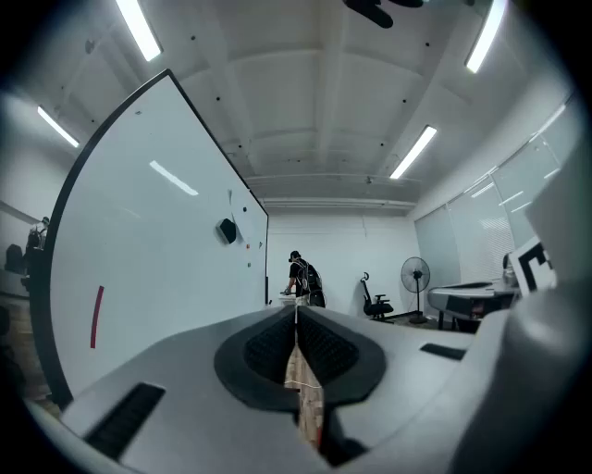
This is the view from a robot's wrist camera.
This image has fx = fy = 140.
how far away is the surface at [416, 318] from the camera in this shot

Maybe 242 cm.

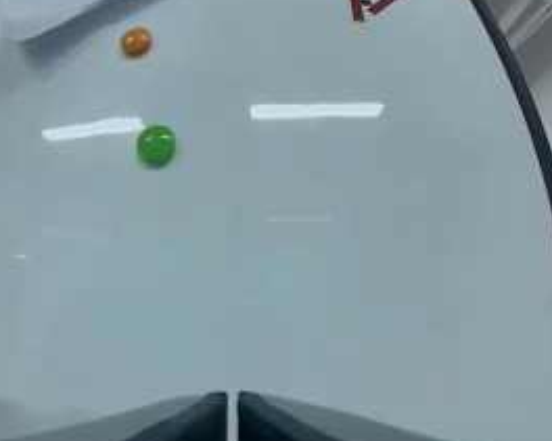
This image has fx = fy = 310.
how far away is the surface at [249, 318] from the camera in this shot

Maybe 20 cm.

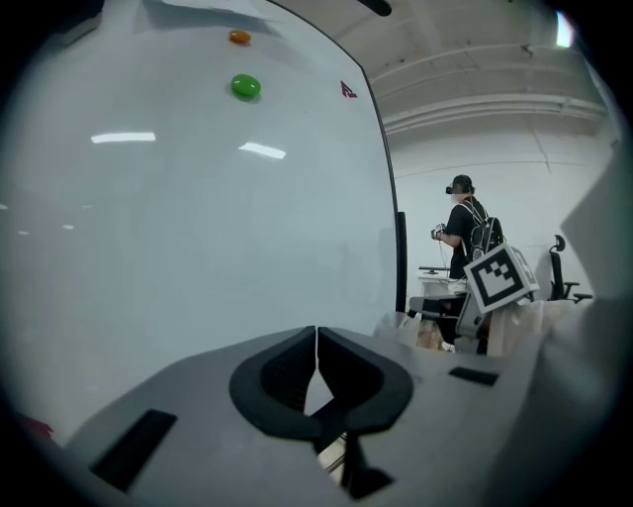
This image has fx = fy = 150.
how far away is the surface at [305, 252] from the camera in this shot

Maybe 15 cm.

